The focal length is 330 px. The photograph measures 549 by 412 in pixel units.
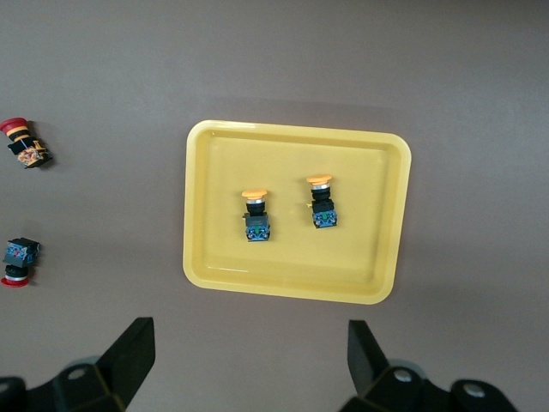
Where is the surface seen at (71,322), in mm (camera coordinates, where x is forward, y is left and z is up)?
(599, 374, -209)

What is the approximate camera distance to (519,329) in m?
0.541

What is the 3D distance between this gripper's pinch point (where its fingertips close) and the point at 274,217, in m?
0.379

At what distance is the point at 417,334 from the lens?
0.555 m

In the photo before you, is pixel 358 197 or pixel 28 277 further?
pixel 28 277

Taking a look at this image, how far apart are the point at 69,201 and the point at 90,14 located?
299 millimetres

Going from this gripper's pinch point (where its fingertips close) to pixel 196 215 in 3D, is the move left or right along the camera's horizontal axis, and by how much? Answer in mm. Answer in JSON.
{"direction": "left", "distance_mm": 116}

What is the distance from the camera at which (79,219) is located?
0.564 m

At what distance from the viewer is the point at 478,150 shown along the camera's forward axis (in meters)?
0.499

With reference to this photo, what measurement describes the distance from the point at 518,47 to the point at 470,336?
0.451m

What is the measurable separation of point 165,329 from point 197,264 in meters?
0.145

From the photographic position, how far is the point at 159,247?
22.14 inches

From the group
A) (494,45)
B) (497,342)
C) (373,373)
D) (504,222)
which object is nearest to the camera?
(373,373)

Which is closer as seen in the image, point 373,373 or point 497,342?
point 373,373

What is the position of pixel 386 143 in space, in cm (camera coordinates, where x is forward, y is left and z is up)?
(48.9, -16.2, 9.4)

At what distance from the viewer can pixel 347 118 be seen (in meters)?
0.505

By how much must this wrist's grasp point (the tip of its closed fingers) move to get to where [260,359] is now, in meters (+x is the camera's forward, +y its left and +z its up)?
(0.420, 0.018, -0.208)

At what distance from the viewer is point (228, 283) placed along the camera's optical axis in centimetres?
53.8

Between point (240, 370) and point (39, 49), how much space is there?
629mm

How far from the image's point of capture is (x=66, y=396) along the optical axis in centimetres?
9.6

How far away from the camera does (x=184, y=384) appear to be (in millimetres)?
604

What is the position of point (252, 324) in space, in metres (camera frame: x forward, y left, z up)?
(0.574, 0.042, -0.202)

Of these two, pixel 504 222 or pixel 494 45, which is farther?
pixel 504 222

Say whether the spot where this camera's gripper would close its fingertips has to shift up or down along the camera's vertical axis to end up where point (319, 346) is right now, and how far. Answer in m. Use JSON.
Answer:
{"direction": "down", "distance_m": 0.180}

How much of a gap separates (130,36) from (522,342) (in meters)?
0.800

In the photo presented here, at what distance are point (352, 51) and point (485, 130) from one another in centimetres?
23.3

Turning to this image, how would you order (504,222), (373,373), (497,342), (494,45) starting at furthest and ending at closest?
(497,342), (504,222), (494,45), (373,373)
